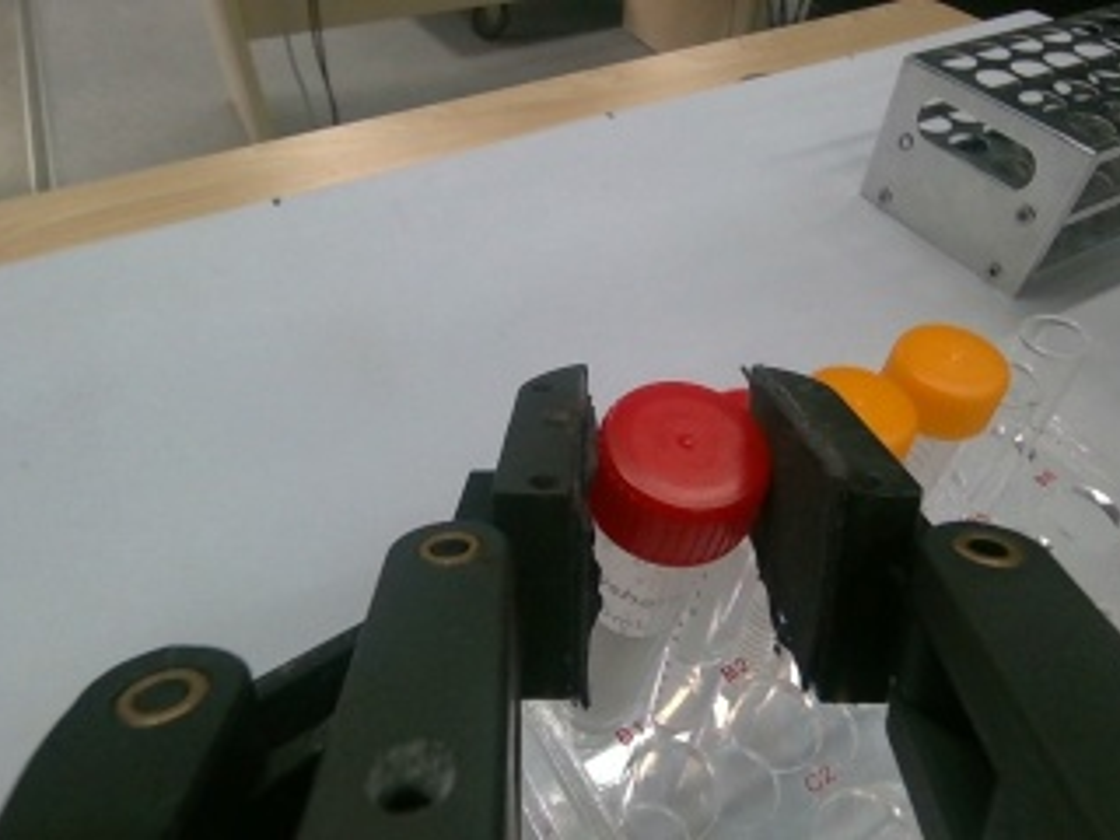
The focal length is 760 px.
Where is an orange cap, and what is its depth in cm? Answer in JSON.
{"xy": [873, 393], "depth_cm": 13.0}
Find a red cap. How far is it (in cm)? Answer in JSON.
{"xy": [680, 446], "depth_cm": 10.1}
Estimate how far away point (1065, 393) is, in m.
0.306
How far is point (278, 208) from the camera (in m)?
0.378
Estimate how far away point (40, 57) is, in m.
2.102
